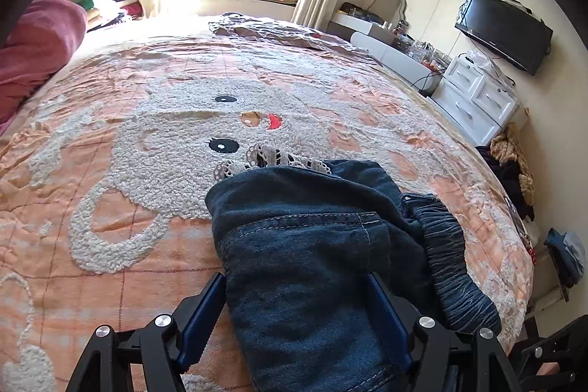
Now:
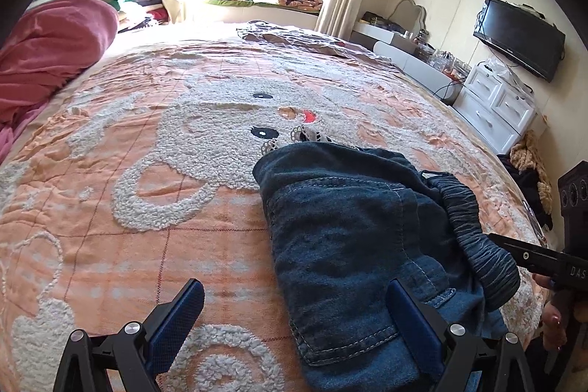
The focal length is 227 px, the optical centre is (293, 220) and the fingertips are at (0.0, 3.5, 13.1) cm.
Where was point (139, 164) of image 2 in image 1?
[93, 193]
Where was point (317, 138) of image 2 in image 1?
[277, 159]
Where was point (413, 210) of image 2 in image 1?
[384, 254]
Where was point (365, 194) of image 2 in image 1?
[329, 240]
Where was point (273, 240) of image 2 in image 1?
[226, 290]
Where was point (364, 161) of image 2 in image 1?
[332, 189]
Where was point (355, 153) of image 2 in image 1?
[322, 180]
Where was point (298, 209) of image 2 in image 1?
[250, 259]
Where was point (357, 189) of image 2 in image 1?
[321, 231]
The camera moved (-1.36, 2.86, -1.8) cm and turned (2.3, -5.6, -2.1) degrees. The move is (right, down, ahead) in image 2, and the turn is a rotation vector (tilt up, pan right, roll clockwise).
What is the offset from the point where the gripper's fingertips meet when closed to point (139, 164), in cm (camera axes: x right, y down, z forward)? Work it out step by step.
In image 1: (93, 193)
Lens distortion: large, but it mostly cancels out here
Corrected for the turn = (93, 193) rotated by (-2.3, 5.6, 2.1) degrees = (131, 198)
Disparity in y = 198 - 164 = 34 px
Pixels from centre = 198 - 220 = -22 px
Depth = (focal length * move down - pixels from centre * move ahead) / disparity = (227 * 2.86 - (-22) * (-1.8)) / 34 = (649.22 - 39.6) / 34 = 609.62 / 34 = 17.9 cm
Right of the camera: about -15.0 cm
Down from the camera: about -5.4 cm
From the fingertips = (right, down, depth) - fingertips = (-15.0, -5.4, 17.9) - (0.0, 3.5, 13.1) = (-15.0, -8.9, 4.8) cm
Would the fingertips close on that exact spot? no
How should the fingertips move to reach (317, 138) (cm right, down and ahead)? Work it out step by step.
In image 1: (277, 159)
Lens distortion: small
Corrected for the turn = (277, 159) rotated by (-2.3, 5.6, 2.1) degrees = (301, 169)
Disparity in y = 169 - 138 = 31 px
Pixels from centre = 169 - 220 = -51 px
Depth = (focal length * move down - pixels from centre * move ahead) / disparity = (227 * 2.86 - (-51) * (-1.8)) / 31 = (649.22 - 91.8) / 31 = 557.42 / 31 = 18.0 cm
Right of the camera: about 2.0 cm
Down from the camera: about -6.8 cm
From the fingertips = (right, down, depth) - fingertips = (2.0, -6.8, 18.0) - (0.0, 3.5, 13.1) = (2.0, -10.3, 4.9) cm
Would the fingertips close on that exact spot? no
